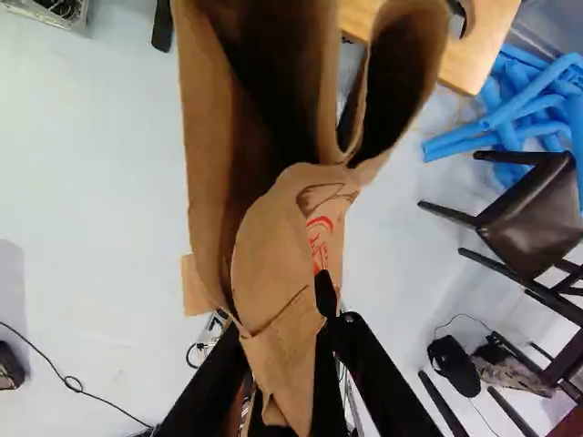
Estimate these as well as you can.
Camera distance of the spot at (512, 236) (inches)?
It's about 32.0 in away.

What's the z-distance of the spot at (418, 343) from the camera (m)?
Somewhere near 1.491 m.

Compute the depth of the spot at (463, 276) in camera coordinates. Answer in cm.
About 136.2 cm from the camera.

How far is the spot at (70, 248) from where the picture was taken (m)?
Somewhere near 1.153 m.

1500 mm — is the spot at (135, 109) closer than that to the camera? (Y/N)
Y

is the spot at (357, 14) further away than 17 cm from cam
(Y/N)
Y

